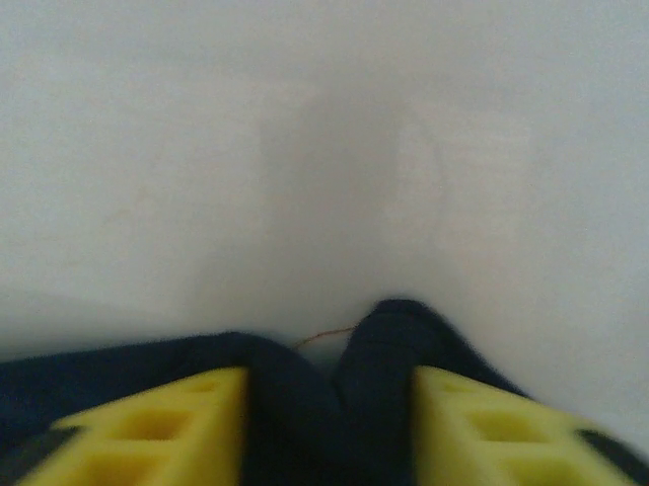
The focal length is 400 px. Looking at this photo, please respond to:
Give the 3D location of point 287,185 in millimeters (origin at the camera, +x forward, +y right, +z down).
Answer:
(82, -7, -12)

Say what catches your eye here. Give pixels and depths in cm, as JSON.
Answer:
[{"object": "pale table", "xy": [305, 133], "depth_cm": 8.0}]

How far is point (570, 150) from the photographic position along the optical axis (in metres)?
0.081

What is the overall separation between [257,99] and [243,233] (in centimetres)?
2.7

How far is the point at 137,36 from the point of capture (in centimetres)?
7.6

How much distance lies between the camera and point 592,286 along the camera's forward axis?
0.087 metres

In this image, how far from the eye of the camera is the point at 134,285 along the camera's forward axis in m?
0.087

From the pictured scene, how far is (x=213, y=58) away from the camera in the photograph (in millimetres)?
77

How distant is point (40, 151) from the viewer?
0.081 metres

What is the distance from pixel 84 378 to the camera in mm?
85

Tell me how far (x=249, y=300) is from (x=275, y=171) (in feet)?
0.094

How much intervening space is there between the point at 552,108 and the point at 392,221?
0.126 ft

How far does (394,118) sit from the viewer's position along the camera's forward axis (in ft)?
0.261

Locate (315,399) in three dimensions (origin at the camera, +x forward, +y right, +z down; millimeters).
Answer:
(79, -1, 31)

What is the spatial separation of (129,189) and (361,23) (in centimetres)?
5.7
